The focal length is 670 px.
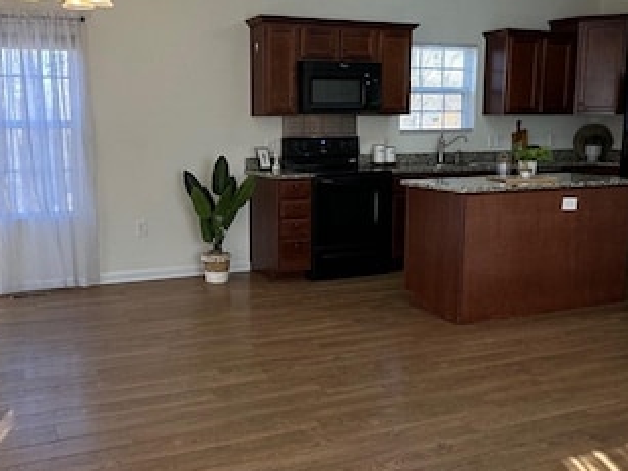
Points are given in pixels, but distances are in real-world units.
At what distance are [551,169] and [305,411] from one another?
4954 mm

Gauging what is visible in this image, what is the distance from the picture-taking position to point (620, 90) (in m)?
6.71

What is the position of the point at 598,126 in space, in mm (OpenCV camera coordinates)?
(3028, -1171, 7461)

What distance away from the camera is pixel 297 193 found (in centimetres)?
553

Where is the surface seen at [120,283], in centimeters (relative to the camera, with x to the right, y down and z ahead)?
(-162, 40, 550)

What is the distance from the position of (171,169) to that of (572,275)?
3.21 metres

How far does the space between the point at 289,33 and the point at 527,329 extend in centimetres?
301

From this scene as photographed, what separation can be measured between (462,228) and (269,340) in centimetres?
144

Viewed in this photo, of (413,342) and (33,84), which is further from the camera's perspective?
(33,84)

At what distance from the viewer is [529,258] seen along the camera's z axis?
4.68 m

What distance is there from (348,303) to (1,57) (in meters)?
3.17

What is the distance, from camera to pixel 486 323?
451 centimetres

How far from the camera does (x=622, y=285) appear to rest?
5.06m

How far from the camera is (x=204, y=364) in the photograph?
3.69 meters

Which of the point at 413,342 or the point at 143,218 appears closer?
the point at 413,342

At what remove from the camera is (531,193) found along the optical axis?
15.1 ft

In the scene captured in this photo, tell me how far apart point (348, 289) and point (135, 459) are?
117 inches

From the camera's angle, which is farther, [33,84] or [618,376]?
[33,84]

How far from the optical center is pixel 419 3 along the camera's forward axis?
21.4ft

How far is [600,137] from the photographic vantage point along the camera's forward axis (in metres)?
7.44

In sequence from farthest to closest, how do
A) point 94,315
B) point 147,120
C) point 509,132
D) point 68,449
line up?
point 509,132, point 147,120, point 94,315, point 68,449

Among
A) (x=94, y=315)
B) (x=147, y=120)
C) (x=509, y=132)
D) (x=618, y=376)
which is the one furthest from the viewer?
(x=509, y=132)

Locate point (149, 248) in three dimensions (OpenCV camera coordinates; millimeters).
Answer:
(-1413, 112, 5639)
